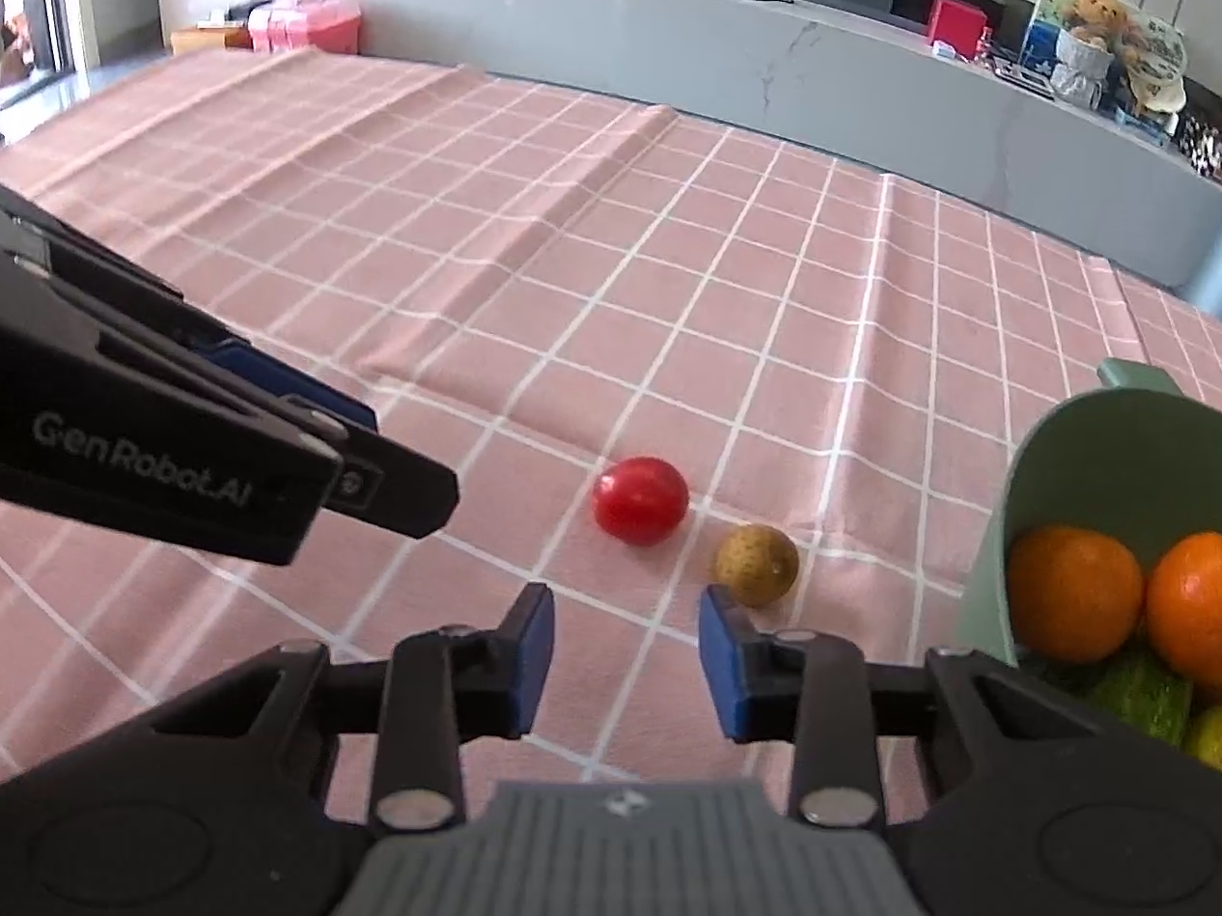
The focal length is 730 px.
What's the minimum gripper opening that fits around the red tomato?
0.028 m
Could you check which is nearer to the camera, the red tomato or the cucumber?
The cucumber
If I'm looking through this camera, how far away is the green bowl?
0.183 m
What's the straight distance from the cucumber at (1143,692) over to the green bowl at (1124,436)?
0.078 m
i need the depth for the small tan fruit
0.199 m
